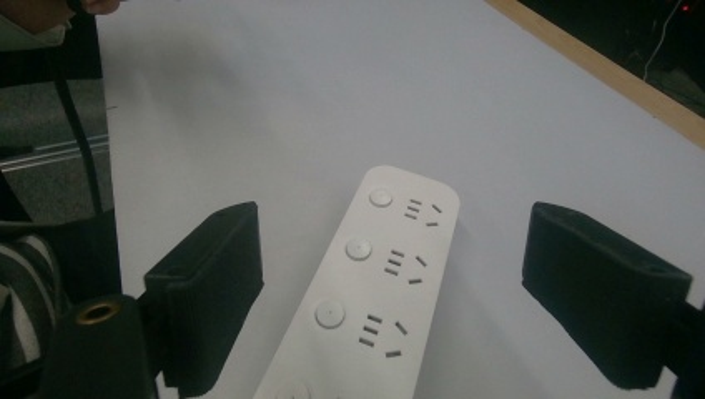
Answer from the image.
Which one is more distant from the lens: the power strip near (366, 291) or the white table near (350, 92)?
white table
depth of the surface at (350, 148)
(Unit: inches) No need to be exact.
12
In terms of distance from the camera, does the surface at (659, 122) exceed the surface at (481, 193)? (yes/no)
Yes
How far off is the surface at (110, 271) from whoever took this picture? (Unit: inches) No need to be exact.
12
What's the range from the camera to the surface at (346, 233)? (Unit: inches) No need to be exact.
9
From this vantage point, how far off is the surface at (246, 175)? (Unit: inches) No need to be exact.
11
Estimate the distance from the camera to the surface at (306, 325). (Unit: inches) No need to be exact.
7
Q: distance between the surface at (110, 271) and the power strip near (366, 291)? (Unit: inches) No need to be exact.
10
